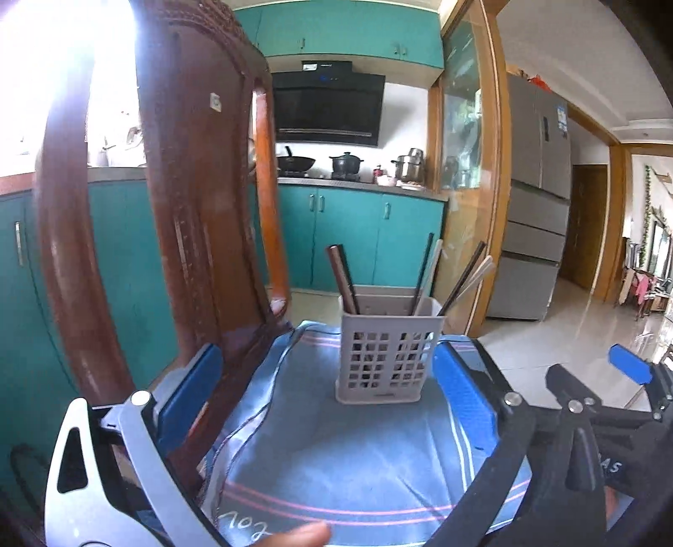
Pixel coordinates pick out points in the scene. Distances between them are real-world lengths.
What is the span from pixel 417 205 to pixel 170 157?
1.587 meters

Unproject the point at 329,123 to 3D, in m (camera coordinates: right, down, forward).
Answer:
(0.032, -1.150, 1.782)

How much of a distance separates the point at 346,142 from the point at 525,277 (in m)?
1.699

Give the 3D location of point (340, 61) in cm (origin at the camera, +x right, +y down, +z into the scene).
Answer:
(10.9, -157.3, 146.0)

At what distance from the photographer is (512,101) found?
111.4cm

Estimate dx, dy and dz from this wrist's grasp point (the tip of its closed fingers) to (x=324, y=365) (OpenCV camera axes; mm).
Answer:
(-2, 128, 299)

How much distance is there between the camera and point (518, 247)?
4.540ft

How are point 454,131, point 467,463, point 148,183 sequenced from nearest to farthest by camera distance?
point 148,183 → point 467,463 → point 454,131

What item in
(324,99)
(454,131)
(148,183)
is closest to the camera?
(148,183)

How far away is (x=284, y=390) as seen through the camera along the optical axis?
14.12 inches

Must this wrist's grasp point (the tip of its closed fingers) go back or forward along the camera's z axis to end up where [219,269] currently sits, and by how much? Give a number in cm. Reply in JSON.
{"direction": "forward", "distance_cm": 13.8}

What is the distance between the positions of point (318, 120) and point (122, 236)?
1.678 metres

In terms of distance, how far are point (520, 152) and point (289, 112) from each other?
5.654 ft

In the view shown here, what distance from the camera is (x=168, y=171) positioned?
18.2cm

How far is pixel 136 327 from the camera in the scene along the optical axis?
2.206 feet

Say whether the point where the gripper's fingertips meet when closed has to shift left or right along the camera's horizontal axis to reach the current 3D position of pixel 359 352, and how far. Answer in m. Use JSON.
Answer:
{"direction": "right", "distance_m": 0.045}

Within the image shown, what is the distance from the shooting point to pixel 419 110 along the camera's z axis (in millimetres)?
1802

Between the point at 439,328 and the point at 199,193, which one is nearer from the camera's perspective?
the point at 199,193

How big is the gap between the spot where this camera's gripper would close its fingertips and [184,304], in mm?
154

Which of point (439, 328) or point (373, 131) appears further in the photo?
point (373, 131)

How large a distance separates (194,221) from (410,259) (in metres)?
1.603

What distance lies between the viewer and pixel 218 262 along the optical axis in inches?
10.51

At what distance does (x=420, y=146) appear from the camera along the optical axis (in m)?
1.883

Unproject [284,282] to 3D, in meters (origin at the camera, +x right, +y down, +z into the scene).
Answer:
(-0.077, 0.019, 0.476)

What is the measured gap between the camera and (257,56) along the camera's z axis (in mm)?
331

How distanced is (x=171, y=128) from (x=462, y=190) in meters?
1.515

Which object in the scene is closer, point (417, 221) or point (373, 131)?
point (417, 221)
